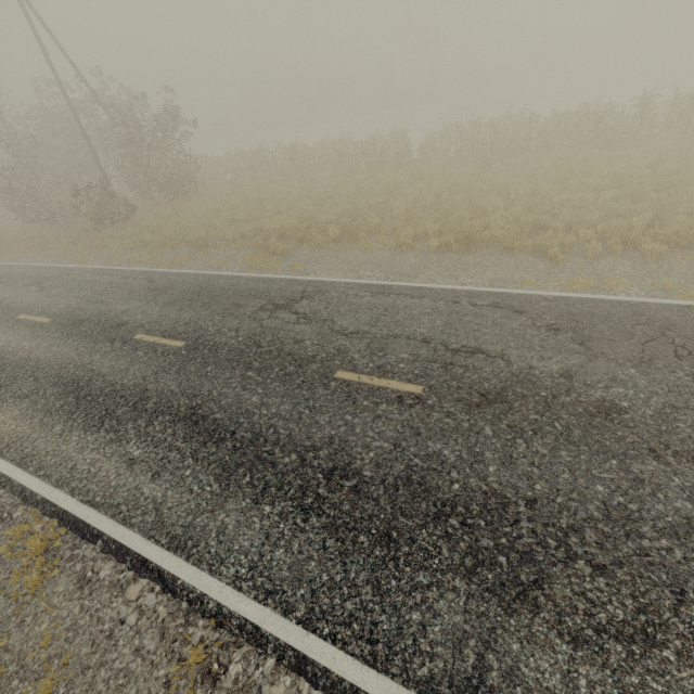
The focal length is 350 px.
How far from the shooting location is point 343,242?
40.3 feet

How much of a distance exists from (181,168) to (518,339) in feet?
72.2

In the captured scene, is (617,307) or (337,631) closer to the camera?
(337,631)

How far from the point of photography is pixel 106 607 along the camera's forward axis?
4.31 m

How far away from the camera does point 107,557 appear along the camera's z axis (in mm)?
4758

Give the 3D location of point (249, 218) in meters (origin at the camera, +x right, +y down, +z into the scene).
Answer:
(-4.44, -5.88, 15.88)

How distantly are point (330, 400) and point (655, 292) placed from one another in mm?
7067

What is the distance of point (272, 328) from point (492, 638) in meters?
6.61

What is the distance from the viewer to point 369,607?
3686 mm

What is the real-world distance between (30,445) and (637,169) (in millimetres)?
18709

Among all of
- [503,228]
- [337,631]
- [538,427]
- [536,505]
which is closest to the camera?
[337,631]

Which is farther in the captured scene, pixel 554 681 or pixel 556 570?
pixel 556 570

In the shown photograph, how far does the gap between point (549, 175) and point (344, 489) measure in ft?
48.6

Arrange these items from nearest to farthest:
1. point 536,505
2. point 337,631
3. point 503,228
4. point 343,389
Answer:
point 337,631 → point 536,505 → point 343,389 → point 503,228

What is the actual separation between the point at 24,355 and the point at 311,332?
7.97 meters

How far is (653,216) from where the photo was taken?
9.55 metres

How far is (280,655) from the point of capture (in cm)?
359

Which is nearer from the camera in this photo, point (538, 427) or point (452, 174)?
point (538, 427)

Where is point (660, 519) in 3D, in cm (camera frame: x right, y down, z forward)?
(342, 188, 378)

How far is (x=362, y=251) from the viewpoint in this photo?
11406mm

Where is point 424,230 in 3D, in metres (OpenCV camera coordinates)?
(2.51, -3.78, 11.24)

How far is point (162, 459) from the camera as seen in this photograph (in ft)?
18.7

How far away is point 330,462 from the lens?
16.6 ft
